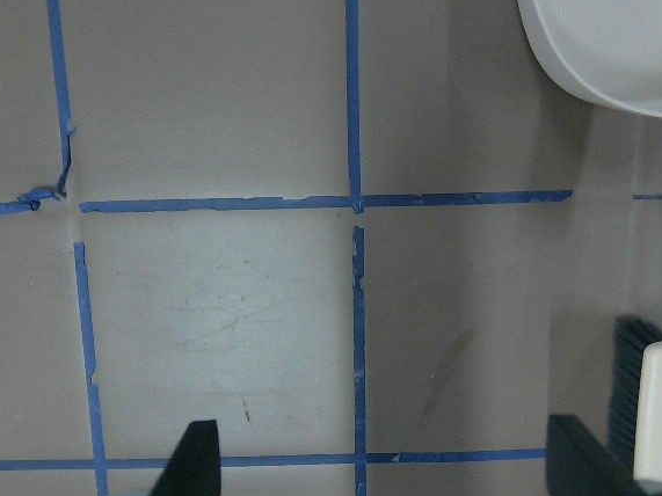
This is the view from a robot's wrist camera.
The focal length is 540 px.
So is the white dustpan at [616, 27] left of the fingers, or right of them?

Right.

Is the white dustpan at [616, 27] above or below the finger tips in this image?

Above.

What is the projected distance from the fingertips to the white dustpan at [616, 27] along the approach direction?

About 11.9 in.

